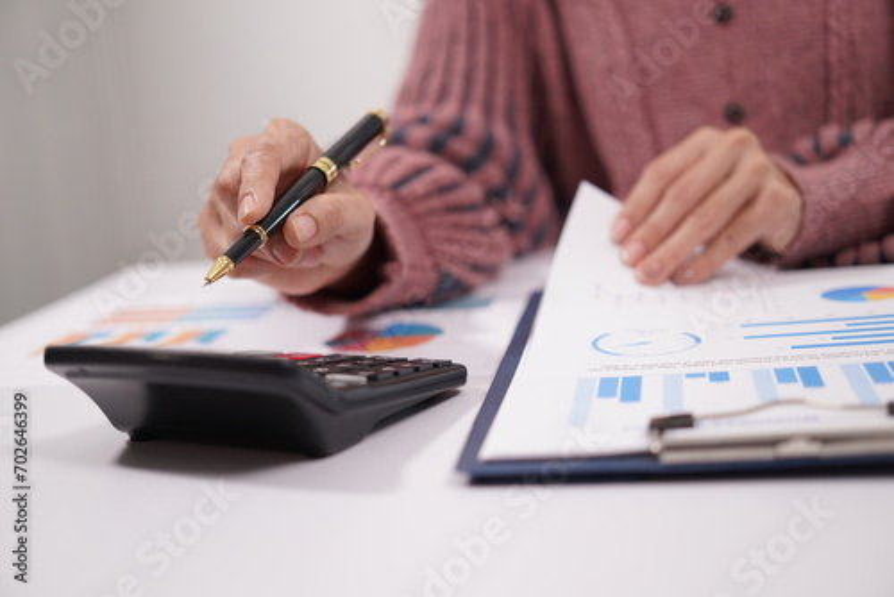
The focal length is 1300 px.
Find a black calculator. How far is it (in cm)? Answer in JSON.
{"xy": [253, 392], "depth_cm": 51.2}
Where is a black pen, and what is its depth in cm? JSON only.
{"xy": [301, 192], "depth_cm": 62.8}
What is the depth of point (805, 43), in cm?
84.2
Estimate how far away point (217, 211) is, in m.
0.652
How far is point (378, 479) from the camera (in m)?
0.520
